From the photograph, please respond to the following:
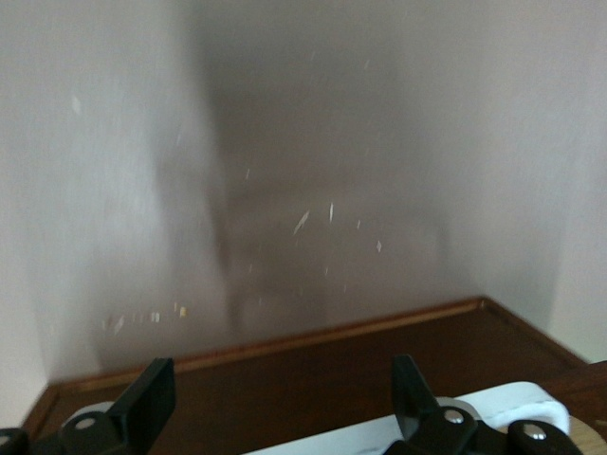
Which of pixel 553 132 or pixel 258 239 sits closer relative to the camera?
pixel 258 239

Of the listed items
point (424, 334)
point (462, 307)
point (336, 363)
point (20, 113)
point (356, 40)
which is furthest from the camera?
point (462, 307)

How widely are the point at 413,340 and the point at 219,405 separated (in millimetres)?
145

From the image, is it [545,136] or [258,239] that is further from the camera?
[545,136]

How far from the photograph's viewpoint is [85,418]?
0.107 meters

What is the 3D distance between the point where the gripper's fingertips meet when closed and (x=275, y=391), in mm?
80

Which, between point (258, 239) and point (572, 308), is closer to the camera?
point (258, 239)

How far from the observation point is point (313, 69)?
234mm

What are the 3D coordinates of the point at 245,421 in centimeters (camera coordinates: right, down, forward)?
(-3.5, 11.0, 21.1)

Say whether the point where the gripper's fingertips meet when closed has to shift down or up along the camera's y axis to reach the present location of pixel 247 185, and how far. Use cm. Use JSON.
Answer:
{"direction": "up", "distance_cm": 9.3}

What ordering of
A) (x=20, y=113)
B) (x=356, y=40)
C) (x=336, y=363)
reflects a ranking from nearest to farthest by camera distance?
(x=20, y=113)
(x=356, y=40)
(x=336, y=363)

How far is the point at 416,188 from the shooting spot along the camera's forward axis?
10.82 inches

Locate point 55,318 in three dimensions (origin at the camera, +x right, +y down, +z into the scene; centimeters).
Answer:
(-16.4, 5.7, 23.9)

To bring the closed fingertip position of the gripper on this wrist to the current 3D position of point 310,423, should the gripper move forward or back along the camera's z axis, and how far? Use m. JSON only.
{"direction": "forward", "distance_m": 0.044}

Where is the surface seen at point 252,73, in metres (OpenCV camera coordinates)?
(-0.033, -0.098, 0.226)

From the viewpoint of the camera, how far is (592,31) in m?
0.273

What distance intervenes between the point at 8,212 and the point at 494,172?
0.333 m

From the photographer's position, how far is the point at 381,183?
10.51 inches

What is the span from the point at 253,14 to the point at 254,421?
0.782ft

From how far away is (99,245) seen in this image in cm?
23.2

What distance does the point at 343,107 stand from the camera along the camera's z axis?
9.64 inches

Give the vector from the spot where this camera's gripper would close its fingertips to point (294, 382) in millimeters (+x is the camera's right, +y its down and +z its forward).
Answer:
(2, 37, 76)

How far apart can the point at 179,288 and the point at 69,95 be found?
134mm

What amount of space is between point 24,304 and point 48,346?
0.108 feet

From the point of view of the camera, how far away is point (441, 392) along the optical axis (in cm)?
22.3

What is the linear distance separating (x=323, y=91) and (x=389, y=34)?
0.187 ft

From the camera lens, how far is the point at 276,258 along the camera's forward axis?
264 mm
